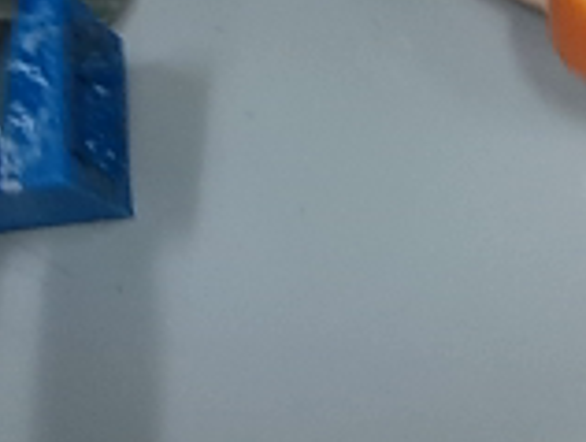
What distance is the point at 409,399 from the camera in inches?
8.39

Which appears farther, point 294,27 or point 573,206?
point 294,27

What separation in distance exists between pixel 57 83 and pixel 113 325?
5.2 centimetres

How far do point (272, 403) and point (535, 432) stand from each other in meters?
0.049

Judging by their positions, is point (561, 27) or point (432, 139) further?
point (432, 139)

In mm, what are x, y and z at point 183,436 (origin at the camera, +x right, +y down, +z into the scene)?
(-21, 41, 219)

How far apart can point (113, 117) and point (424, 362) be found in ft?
0.274

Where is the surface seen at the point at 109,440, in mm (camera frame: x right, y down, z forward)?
(-35, 42, 222)

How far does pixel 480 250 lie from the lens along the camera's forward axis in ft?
0.731

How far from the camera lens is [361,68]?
24.7cm

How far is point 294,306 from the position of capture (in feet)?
0.741

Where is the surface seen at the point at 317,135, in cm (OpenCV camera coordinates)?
(0.5, -1.8, 24.2)

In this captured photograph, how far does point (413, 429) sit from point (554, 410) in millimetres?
25

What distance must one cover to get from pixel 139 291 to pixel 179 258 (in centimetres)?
1.1

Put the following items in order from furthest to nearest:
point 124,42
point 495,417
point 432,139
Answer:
1. point 124,42
2. point 432,139
3. point 495,417

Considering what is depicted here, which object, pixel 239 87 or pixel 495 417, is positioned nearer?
pixel 495 417

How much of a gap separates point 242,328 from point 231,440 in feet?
0.072

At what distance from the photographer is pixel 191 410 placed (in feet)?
0.724

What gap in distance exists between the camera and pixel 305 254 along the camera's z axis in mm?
230

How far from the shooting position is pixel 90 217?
23.7 cm

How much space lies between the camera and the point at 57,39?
0.211m

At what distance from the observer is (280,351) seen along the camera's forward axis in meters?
0.222

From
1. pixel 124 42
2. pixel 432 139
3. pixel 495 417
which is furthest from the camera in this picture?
pixel 124 42
